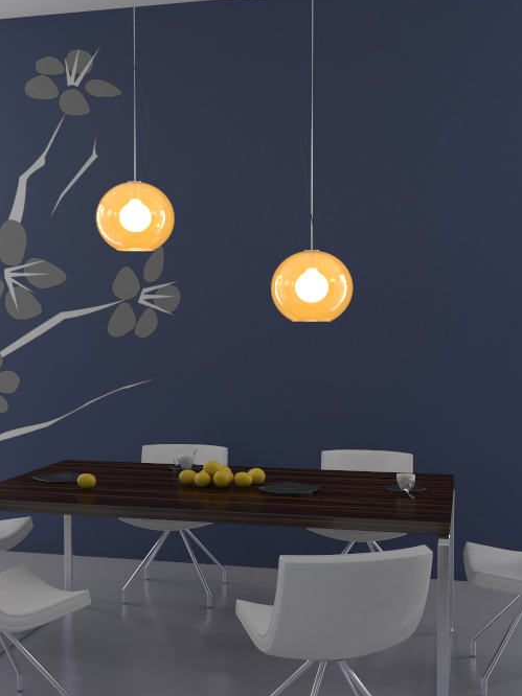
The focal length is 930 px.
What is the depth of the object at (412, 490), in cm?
406.1
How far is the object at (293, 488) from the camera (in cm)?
406.0
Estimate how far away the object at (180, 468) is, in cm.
465.9
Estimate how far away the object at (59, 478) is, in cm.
436.0
